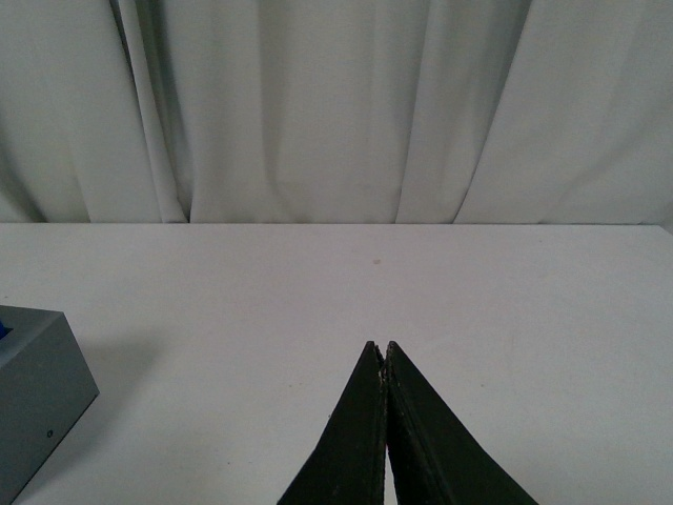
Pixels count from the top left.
The spot at pixel 524,287 is more remote from the camera than the spot at pixel 196,335 by 6.7 cm.
Seen from the camera, the spot at pixel 126,290 lies at a depth of 43.9 cm.
The spot at pixel 208,224 and the spot at pixel 362,188 sit about 21.4 cm from each other.
Depth-wise, of the spot at pixel 585,133 and the spot at pixel 208,224, the nearer is the spot at pixel 585,133.
The image puts the spot at pixel 126,210 at a depth of 55.4 cm.
The segment joining the spot at pixel 126,210 and the spot at pixel 524,287 has a length of 50.1 cm.
